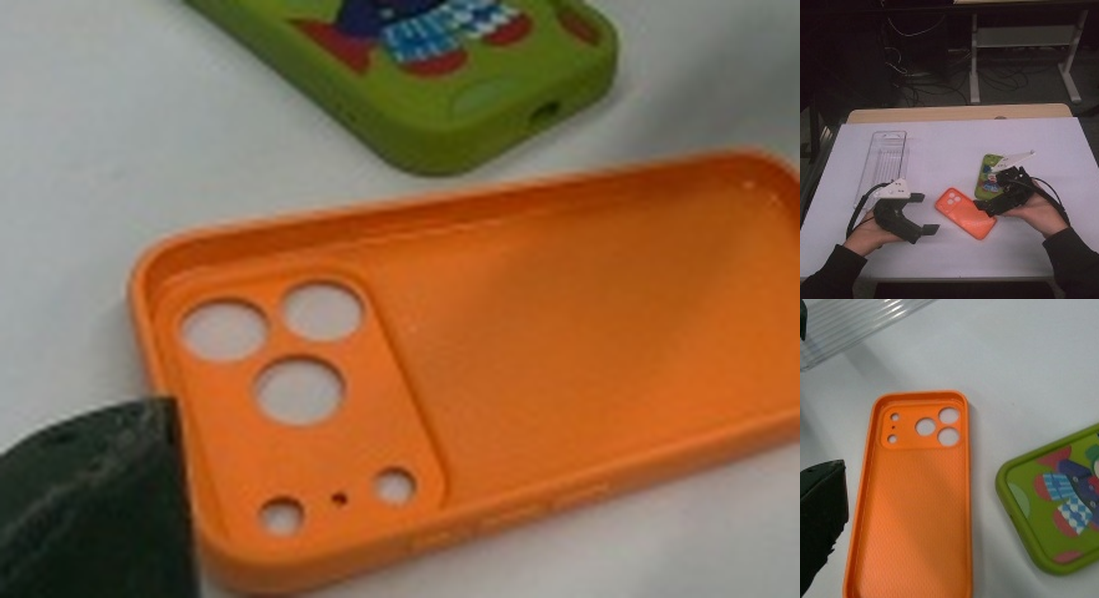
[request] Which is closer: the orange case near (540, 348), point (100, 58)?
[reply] the orange case near (540, 348)
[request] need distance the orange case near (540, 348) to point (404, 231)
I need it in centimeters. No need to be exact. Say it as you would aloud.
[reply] four centimetres
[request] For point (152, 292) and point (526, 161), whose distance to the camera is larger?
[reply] point (526, 161)
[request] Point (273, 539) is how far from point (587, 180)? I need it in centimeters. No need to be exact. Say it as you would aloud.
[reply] eleven centimetres
